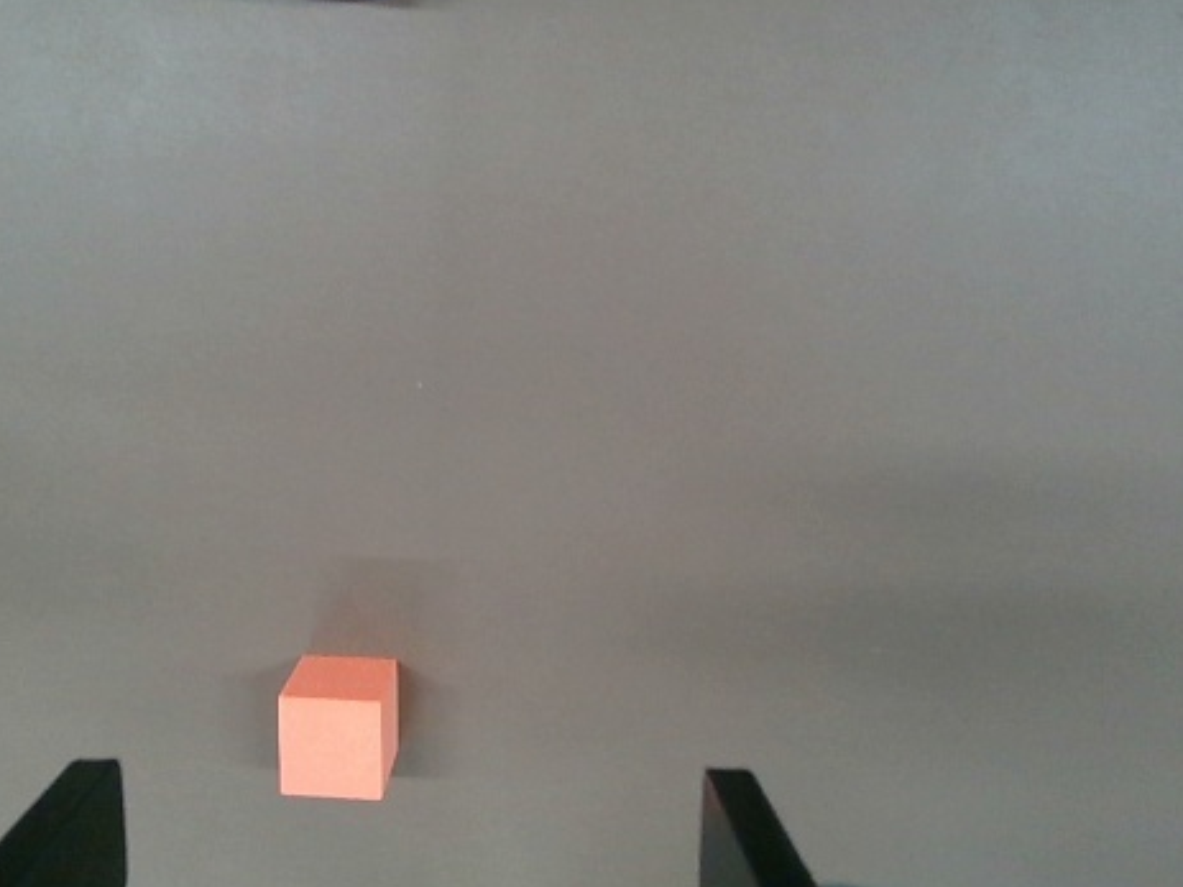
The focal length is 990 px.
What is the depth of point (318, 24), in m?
0.547
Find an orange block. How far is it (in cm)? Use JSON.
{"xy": [335, 709], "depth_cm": 57.0}
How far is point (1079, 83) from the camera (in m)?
0.532
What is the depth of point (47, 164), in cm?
57.0
